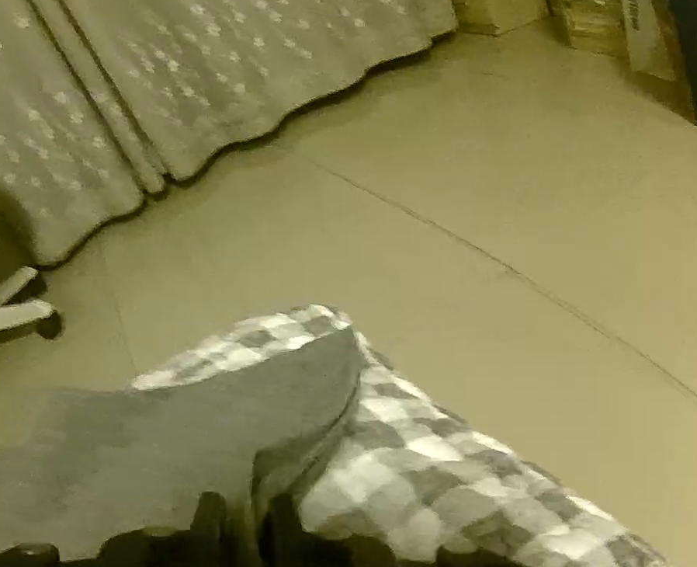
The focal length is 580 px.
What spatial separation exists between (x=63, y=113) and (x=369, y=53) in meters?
0.906

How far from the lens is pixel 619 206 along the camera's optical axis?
2.929 feet

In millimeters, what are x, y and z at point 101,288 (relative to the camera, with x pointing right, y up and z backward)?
(-588, -2, -1298)

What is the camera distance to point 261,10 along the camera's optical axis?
1.491 meters

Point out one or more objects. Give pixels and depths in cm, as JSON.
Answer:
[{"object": "tiled floor", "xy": [512, 226], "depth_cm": 94.5}, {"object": "checked bedspread", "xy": [512, 498], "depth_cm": 16.7}]

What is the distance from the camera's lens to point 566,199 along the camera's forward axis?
95.9cm

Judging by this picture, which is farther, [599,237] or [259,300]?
[259,300]

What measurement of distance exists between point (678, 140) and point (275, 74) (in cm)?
108.2

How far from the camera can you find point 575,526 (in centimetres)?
15.3

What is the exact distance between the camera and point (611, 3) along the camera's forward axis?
126.1 centimetres

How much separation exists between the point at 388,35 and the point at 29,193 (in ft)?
3.789

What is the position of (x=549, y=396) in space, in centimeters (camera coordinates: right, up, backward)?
(24.5, -12.7, -65.9)

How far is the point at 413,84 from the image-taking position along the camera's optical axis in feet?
5.384

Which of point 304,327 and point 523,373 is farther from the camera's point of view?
point 523,373

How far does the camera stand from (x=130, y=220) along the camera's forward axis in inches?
61.92

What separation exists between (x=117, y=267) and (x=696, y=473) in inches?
50.51

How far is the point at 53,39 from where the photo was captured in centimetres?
128.4

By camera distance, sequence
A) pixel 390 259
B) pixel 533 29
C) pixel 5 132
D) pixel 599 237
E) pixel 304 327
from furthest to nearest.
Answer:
pixel 533 29 → pixel 5 132 → pixel 390 259 → pixel 599 237 → pixel 304 327
